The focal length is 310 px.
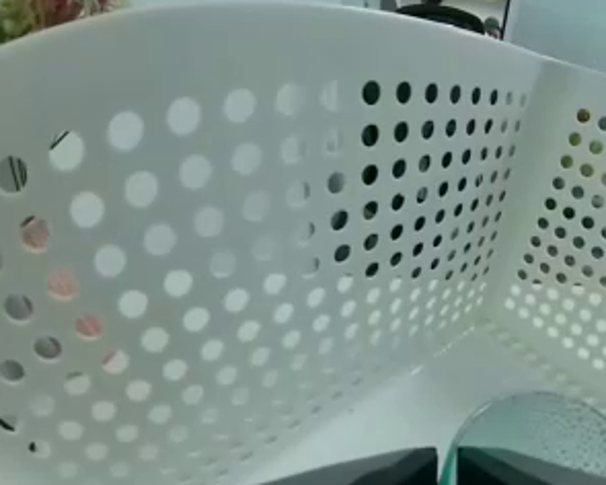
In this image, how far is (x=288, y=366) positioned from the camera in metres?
0.150

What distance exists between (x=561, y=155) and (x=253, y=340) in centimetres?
20.5

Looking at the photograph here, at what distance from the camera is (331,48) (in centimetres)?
9.9

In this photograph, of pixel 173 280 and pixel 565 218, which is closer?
pixel 173 280

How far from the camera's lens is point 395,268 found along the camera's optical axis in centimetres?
15.8

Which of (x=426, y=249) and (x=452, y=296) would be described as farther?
(x=452, y=296)

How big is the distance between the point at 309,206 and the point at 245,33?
61 mm

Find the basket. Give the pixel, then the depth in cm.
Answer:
(196, 247), 10.9 cm

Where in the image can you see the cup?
(559, 430)

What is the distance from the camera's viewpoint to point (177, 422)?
0.130 meters

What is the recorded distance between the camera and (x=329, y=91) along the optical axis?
106 millimetres

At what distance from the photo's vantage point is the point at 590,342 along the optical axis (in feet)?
0.471

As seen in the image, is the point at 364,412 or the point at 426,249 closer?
the point at 426,249

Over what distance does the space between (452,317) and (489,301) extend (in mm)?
44

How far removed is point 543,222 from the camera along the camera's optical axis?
0.564 feet

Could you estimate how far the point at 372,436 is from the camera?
0.573 ft

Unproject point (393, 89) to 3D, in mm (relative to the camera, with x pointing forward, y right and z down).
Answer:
(115, 30, -60)

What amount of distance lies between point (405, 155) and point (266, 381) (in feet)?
0.402

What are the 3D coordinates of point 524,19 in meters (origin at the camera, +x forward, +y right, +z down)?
(1.627, 1.343, -1.694)
